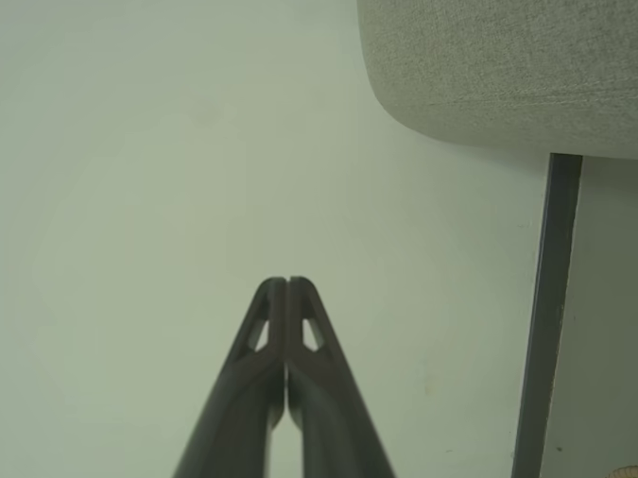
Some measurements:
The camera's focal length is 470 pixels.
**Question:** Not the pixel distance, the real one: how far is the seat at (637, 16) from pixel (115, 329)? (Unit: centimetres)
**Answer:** Estimated: 60.1 cm.

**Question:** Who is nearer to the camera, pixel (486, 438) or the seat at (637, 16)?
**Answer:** Pretty sure it's the seat at (637, 16).

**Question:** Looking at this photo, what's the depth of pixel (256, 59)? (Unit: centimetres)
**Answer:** Around 54.7 cm.

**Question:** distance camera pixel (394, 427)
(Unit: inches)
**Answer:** Depth: 27.4 in.

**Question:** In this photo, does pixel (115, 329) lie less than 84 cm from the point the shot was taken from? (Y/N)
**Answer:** Y

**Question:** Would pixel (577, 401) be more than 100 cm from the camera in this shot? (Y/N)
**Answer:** N

